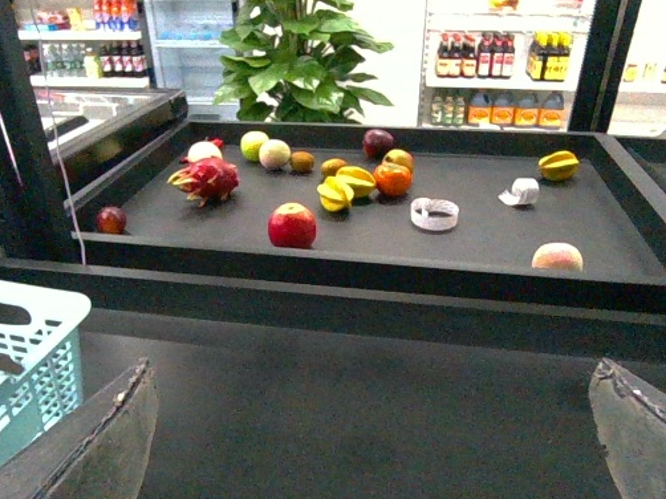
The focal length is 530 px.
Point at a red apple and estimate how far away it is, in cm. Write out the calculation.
Location: (293, 227)
Opposite edges: (268, 225), (316, 225)
Size in pixels = 316 - 268 = 48 px
Physical size ~ 9.0 cm
Distance from the camera = focal length * physical size / size in pixels = 530 * 9.0 / 48 = 99.4 cm
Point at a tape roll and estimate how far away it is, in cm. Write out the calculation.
Location: (431, 214)
Opposite edges: (411, 214), (458, 214)
Size in pixels = 458 - 411 = 47 px
Physical size ~ 9.5 cm
Distance from the camera = focal length * physical size / size in pixels = 530 * 9.5 / 47 = 107.1 cm
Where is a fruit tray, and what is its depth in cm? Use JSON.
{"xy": [629, 232], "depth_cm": 105.1}
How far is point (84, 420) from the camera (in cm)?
8.1
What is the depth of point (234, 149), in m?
1.517
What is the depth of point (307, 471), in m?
0.594
